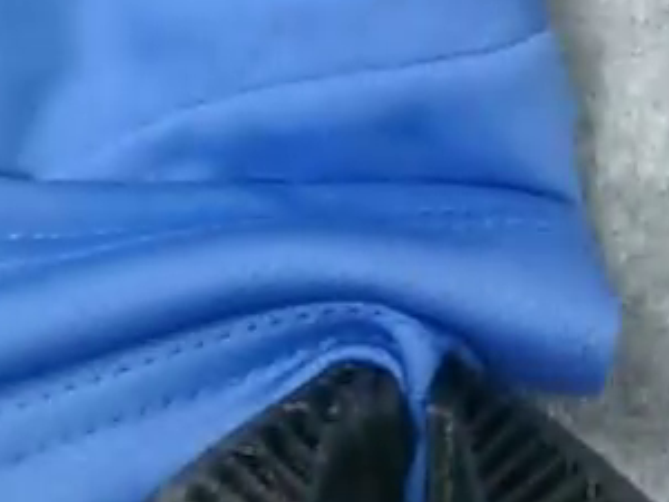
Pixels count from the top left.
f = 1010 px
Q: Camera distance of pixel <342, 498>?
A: 112mm
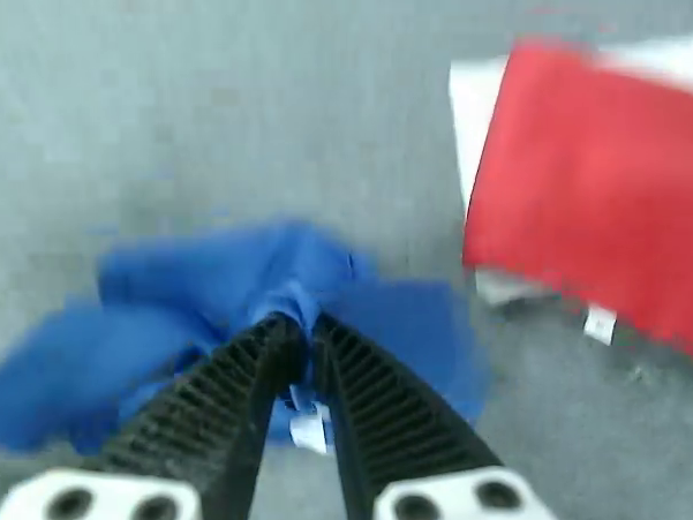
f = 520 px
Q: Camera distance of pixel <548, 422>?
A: 304mm
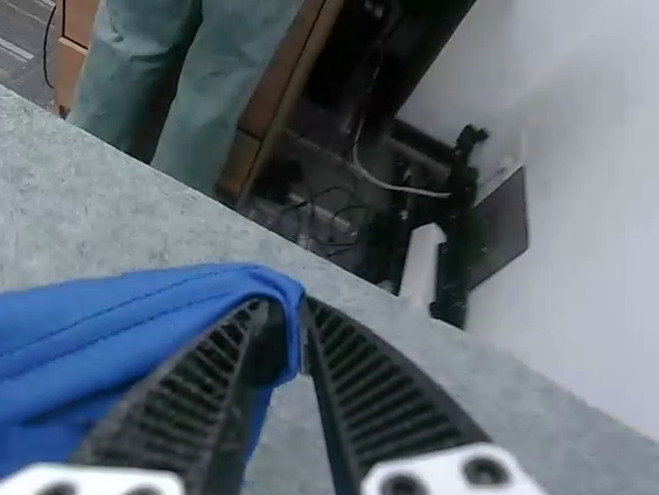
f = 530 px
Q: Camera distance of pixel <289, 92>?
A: 1186mm
